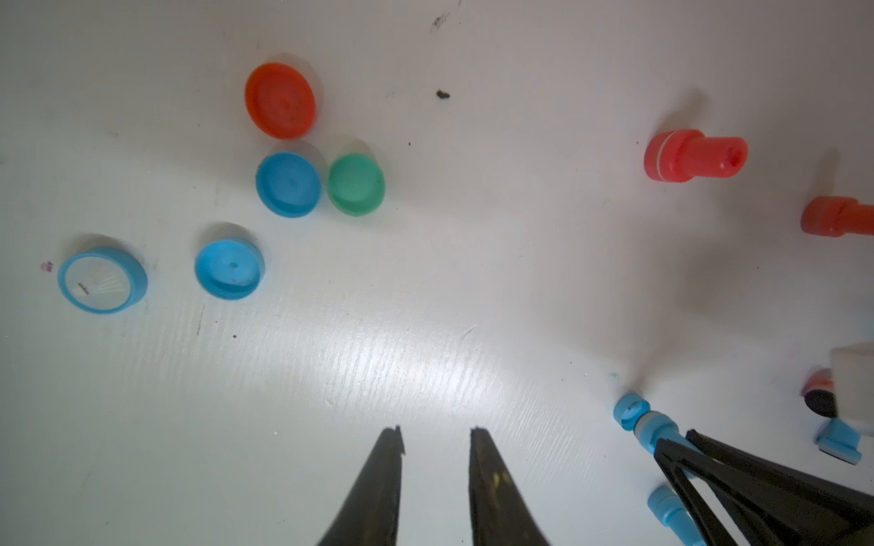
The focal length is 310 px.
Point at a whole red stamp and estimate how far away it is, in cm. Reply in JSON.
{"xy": [693, 156], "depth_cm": 15.7}
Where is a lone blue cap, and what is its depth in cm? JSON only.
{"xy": [229, 270], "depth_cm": 14.2}
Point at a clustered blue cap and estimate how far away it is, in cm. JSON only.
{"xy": [288, 184], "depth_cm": 13.6}
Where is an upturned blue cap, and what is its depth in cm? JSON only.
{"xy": [102, 280], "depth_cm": 12.8}
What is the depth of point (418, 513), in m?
0.213
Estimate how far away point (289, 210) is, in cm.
13.8
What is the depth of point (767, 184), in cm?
20.5
